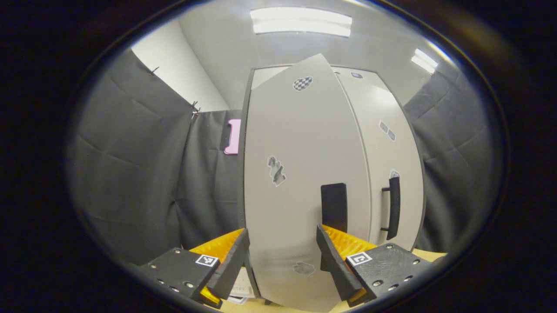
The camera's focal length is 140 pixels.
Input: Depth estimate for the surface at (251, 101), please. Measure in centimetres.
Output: 18.1 centimetres
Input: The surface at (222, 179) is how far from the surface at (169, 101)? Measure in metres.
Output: 0.397 metres
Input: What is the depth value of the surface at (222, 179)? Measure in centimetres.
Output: 40.4 centimetres
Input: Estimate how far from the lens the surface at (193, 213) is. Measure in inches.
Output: 14.1 inches
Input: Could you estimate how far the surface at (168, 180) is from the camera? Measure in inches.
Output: 13.5 inches
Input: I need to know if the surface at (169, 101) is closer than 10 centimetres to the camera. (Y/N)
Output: N
